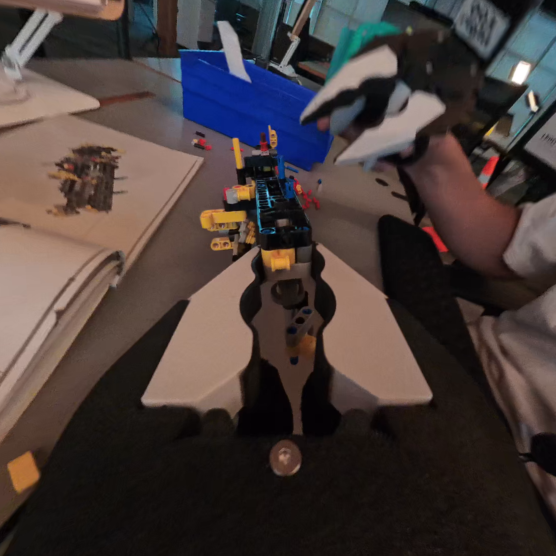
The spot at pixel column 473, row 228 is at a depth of 35.5 centimeters.
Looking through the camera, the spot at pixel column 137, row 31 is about 408.6 centimeters away.
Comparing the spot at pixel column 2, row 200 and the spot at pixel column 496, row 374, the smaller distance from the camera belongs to the spot at pixel column 2, row 200.
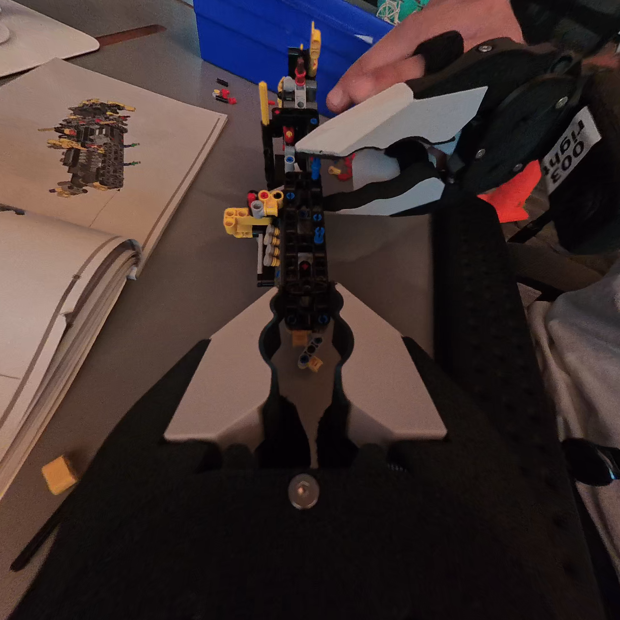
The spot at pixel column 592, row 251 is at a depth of 13.8 centimeters.
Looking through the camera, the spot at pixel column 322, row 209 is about 15.7 centimeters away.
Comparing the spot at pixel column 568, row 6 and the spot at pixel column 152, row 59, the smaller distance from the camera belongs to the spot at pixel column 152, row 59.
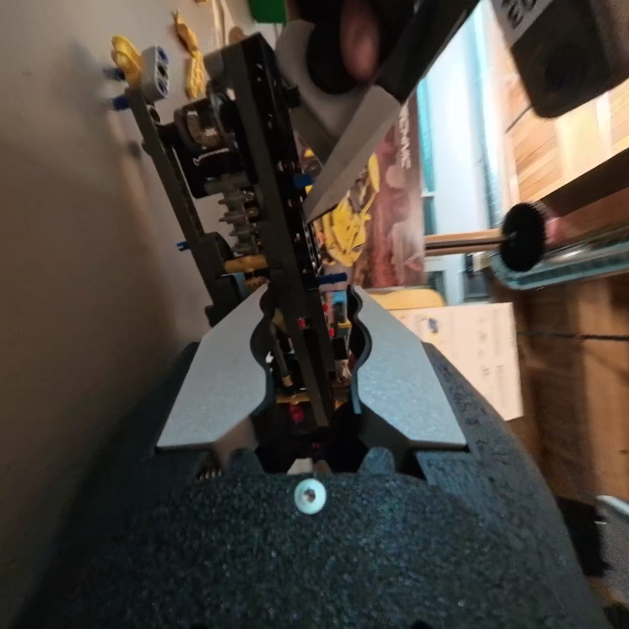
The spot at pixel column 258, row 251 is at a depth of 13.4 centimeters.
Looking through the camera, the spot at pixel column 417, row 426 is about 6.6 centimeters away.
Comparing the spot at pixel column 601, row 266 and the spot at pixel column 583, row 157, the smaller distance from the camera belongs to the spot at pixel column 601, row 266.
